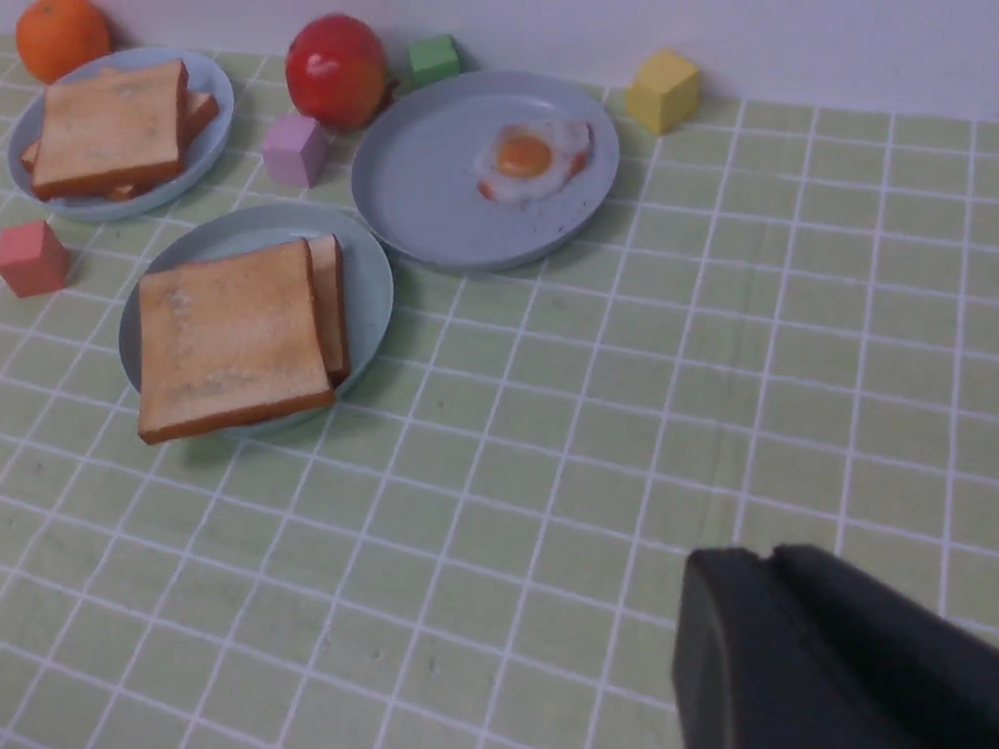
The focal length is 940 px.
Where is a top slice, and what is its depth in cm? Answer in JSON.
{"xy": [111, 144], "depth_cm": 71.0}
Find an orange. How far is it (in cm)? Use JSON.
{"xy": [79, 45], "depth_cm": 78.7}
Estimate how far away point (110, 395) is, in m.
0.624
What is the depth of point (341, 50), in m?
0.672
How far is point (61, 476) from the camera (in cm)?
59.3
